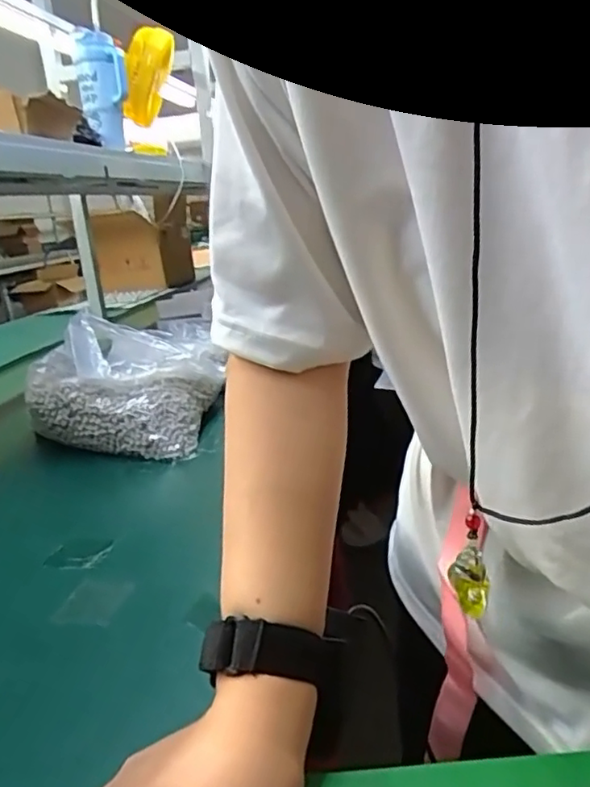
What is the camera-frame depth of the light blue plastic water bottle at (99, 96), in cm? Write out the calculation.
Edges: (103, 32), (103, 146)
Physical size across the view ~ 24.5 cm
Size in the image = 146 - 32 = 114 px
Focal length ~ 600 px
Depth = focal length * physical size / size in the image = 600 * 24.5 / 114 = 128.9 cm
